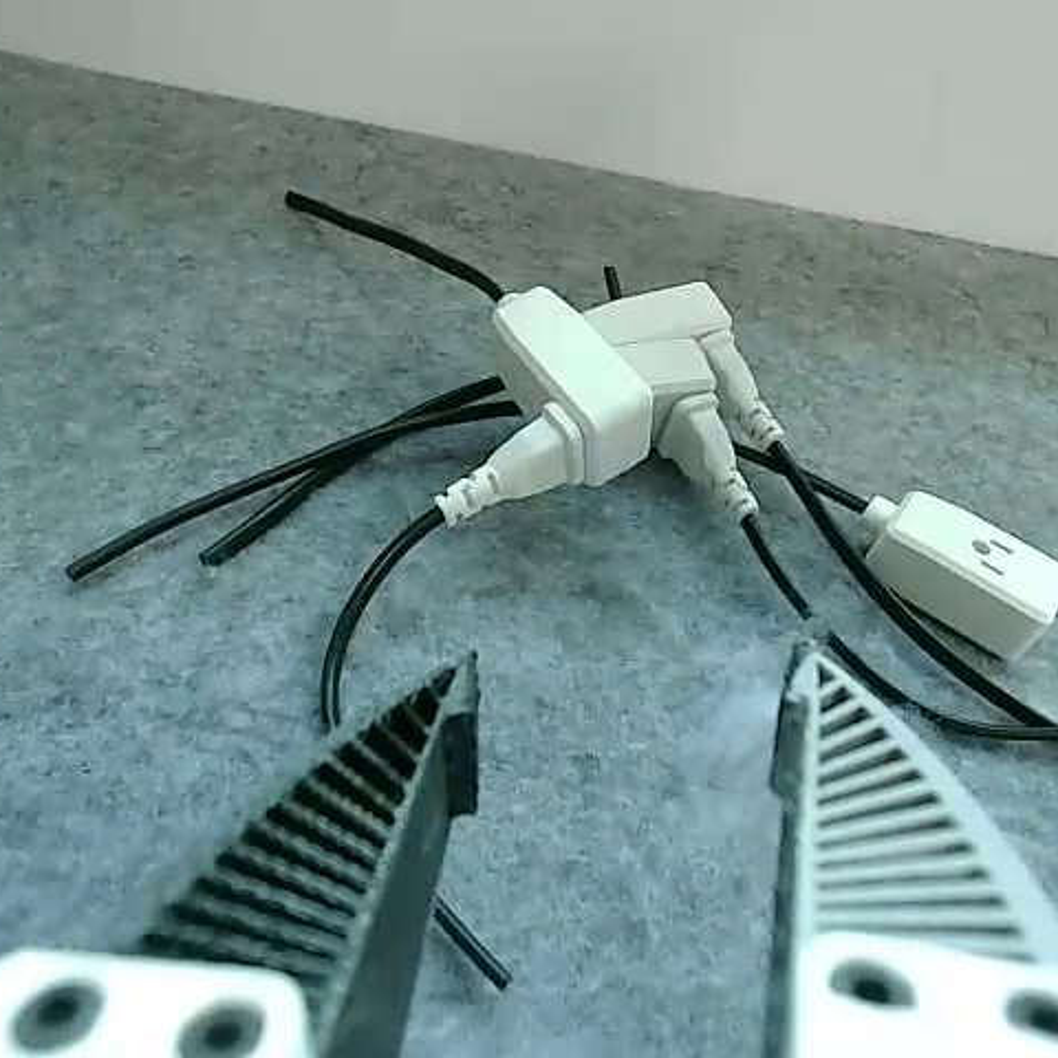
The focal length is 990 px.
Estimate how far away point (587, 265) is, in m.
0.368
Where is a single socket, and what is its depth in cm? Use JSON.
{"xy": [964, 569], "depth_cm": 26.3}
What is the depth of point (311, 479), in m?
0.258
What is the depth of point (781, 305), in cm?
37.8
